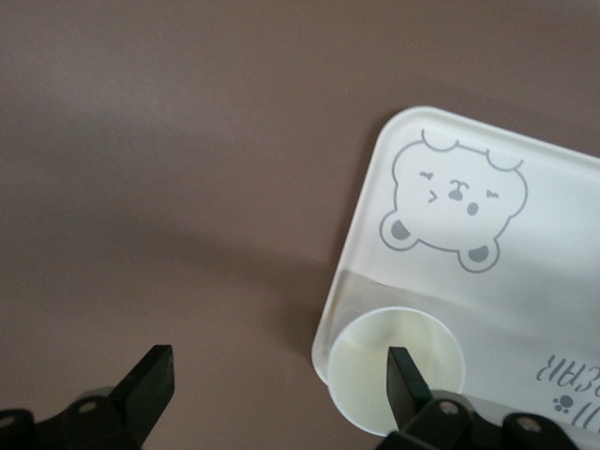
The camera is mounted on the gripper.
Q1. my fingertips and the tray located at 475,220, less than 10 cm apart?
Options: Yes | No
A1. No

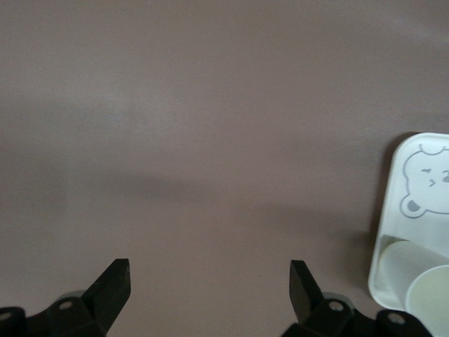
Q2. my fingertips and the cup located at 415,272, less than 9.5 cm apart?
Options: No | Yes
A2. No

